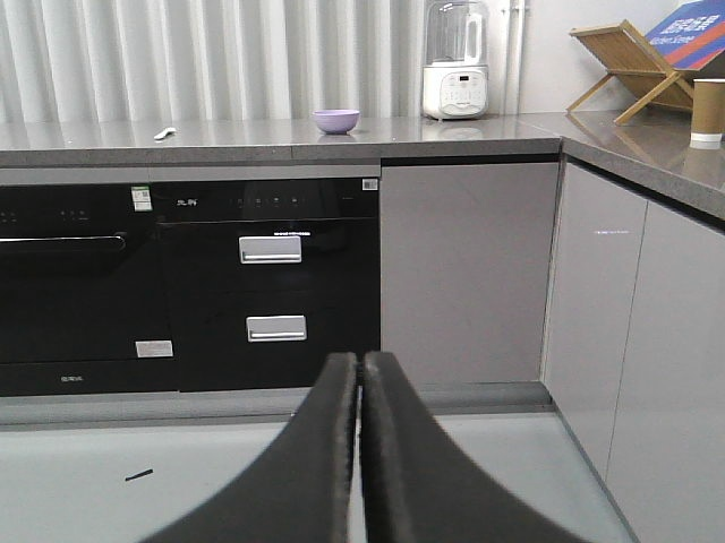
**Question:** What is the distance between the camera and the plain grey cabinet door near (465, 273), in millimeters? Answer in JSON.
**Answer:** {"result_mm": 1524}

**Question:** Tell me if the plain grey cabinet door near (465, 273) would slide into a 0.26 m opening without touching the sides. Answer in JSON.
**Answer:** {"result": false}

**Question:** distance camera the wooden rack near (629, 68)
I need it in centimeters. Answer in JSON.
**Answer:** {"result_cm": 171.6}

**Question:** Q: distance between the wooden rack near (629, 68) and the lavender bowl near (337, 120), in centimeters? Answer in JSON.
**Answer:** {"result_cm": 92.3}

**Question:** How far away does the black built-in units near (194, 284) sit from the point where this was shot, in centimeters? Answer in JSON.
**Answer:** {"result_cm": 151.9}

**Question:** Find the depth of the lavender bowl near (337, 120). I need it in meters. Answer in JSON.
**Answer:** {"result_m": 1.506}

